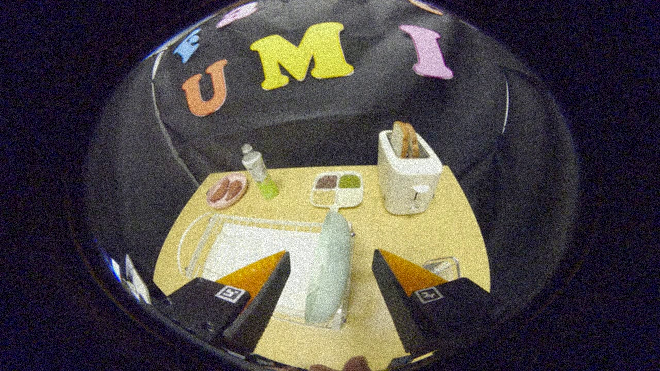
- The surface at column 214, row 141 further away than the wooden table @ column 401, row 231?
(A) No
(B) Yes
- B
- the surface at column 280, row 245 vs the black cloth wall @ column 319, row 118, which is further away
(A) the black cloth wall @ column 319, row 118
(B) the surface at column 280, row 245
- A
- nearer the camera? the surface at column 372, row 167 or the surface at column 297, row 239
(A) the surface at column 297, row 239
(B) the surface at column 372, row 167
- A
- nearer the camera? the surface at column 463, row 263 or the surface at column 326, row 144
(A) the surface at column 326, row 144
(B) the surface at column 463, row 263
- B
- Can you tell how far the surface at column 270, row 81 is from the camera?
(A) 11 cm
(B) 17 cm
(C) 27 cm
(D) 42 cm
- D
